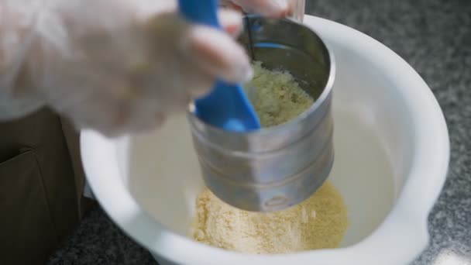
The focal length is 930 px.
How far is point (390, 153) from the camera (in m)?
0.680
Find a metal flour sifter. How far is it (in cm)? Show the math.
Pixel: (279, 146)
Edges: (248, 210), (305, 27)
Span in pixels = √((305 - 248)² + (210 - 27)²) = 192 px
Real span ≈ 12.8 cm
Distance from the camera = focal length · real span / span in pixels = 930 · 12.8 / 192 = 62.0 cm
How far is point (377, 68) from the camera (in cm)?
68.0
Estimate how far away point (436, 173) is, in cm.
61.1
